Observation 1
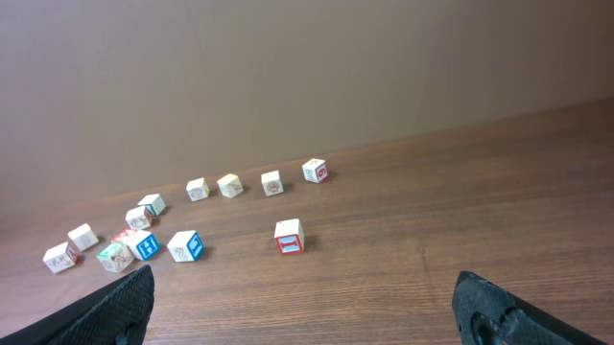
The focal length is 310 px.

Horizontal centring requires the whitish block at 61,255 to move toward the right.
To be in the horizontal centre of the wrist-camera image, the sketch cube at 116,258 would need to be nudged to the right.
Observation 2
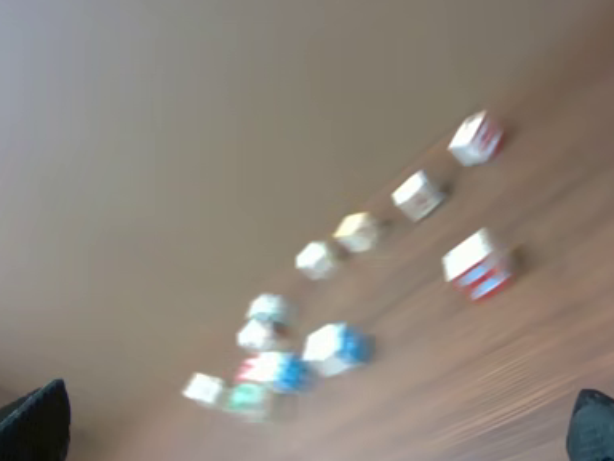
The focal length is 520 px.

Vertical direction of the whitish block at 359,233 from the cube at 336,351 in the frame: up
